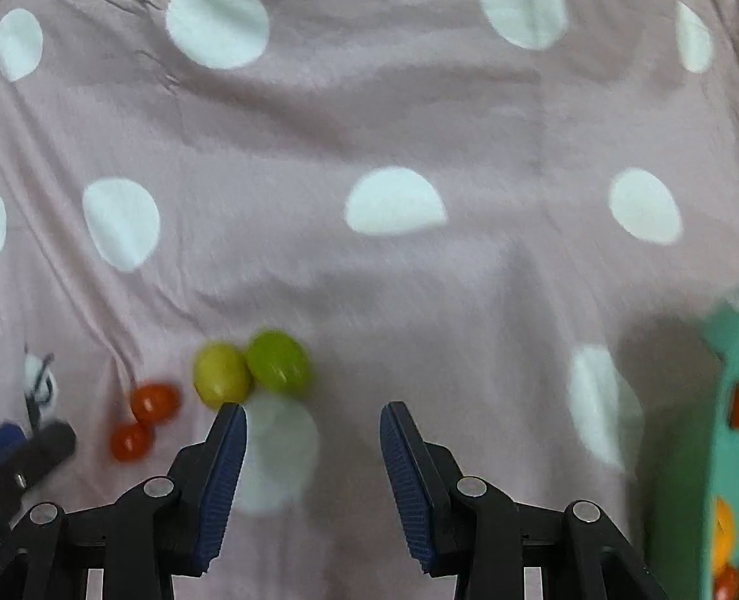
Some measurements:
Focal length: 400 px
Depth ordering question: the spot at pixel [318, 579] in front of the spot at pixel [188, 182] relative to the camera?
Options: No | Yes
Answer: Yes
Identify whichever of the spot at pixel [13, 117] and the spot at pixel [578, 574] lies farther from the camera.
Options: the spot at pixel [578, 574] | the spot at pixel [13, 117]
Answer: the spot at pixel [13, 117]
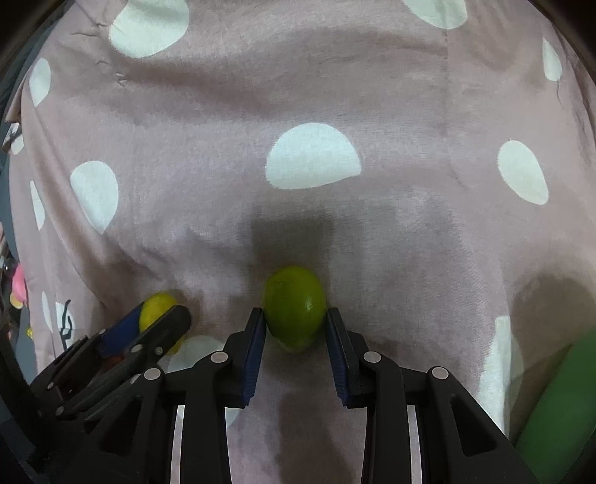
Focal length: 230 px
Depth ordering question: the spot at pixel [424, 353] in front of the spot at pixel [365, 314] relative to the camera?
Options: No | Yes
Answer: Yes
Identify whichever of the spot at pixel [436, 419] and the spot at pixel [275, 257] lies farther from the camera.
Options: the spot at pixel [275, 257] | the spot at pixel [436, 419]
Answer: the spot at pixel [275, 257]
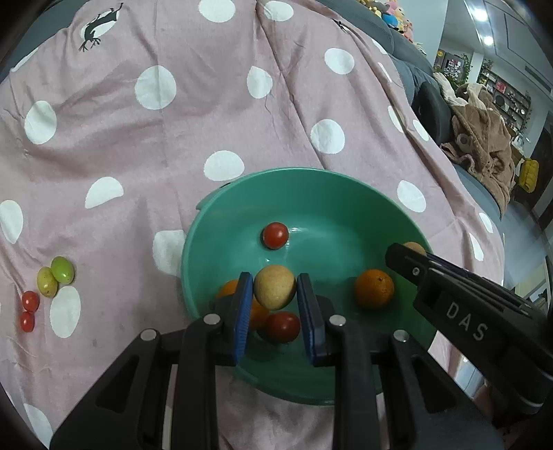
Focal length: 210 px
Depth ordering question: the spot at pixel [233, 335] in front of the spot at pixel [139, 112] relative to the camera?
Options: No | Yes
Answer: Yes
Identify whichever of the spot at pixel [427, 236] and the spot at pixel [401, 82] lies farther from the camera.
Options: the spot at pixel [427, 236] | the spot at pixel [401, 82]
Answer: the spot at pixel [401, 82]
